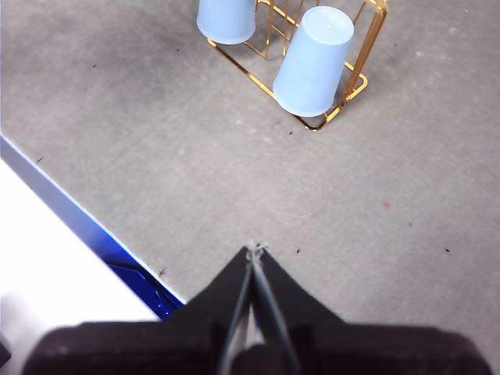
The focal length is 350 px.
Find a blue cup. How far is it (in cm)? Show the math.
Location: (306, 82)
Endpoints: (287, 53), (342, 69)
Apparent size = √((342 - 287)² + (69 - 53)²) = 57 px
Physical size ≈ 6.5 cm
Distance = focal length · physical size / apparent size = 350 · 6.5 / 57 = 39.9 cm
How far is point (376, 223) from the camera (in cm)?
44.6
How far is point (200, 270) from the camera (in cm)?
41.1
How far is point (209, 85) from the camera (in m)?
0.508
